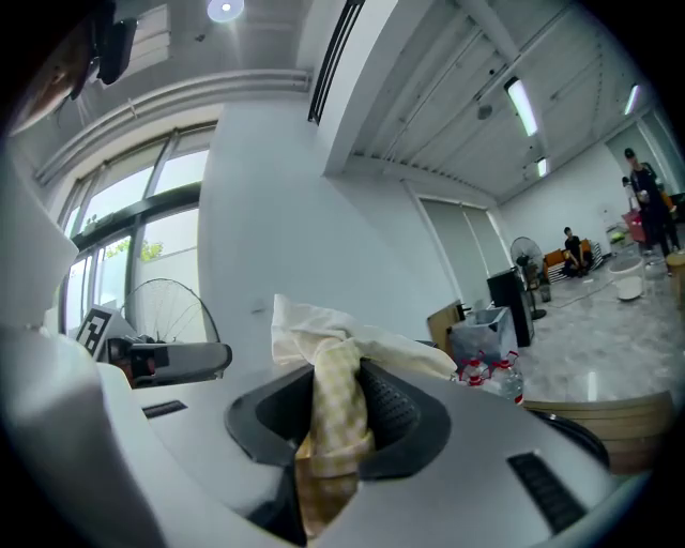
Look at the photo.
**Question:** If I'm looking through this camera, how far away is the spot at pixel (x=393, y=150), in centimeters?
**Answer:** From the viewpoint of this photo, the spot at pixel (x=393, y=150) is 159.2 centimeters away.

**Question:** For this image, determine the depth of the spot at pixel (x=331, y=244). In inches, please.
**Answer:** The spot at pixel (x=331, y=244) is at a depth of 50.4 inches.

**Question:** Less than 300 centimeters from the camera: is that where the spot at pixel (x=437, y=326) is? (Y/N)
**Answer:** Y

